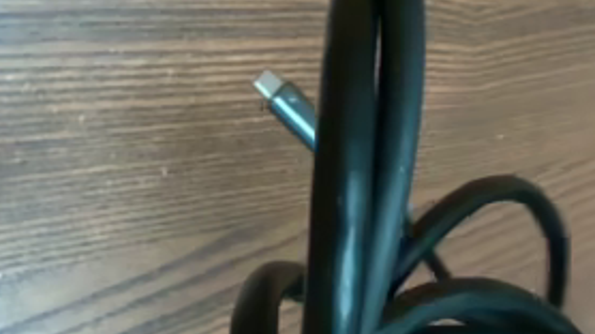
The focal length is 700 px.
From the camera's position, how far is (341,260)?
7.6 centimetres

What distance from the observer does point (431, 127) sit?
0.34m

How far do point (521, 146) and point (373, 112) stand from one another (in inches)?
13.00

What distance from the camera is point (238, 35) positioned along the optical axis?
0.27 m

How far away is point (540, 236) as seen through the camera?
0.42m

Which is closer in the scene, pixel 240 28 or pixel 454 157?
pixel 240 28

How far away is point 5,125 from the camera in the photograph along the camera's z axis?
226 mm

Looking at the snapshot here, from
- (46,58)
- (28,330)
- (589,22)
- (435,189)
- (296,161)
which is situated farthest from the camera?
(589,22)

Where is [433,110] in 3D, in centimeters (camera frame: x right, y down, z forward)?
(6.6, -2.7, 33.8)

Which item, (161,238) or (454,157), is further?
(454,157)

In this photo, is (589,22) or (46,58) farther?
(589,22)

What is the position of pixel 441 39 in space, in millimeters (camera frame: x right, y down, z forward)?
(68, -60, 330)

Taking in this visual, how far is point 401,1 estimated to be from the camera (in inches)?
3.12

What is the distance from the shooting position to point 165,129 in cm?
26.0

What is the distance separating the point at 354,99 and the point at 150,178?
195 millimetres

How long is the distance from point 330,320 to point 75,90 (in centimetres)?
18.3

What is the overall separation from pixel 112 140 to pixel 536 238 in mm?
276

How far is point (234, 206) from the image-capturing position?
0.29 m

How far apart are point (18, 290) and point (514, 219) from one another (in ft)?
0.91

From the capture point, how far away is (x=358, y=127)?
76 mm

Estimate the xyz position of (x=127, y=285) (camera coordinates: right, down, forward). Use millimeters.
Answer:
(-65, 46, 267)

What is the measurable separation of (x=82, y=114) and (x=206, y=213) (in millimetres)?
65

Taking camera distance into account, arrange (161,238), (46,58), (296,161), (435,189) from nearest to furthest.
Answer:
(46,58) → (161,238) → (296,161) → (435,189)
